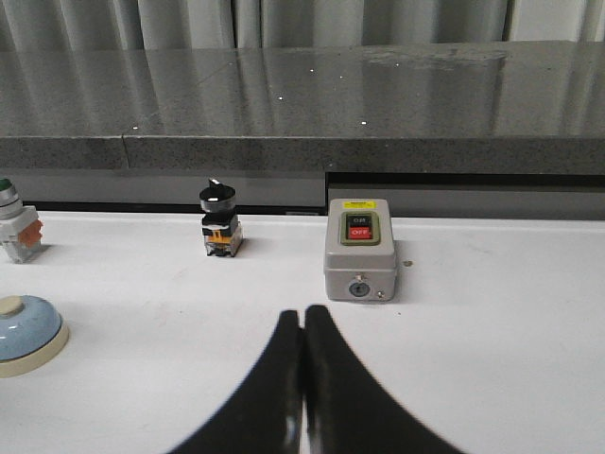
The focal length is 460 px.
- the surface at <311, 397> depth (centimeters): 9
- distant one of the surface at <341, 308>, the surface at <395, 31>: surface at <395, 31>
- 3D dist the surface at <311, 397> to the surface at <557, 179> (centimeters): 49
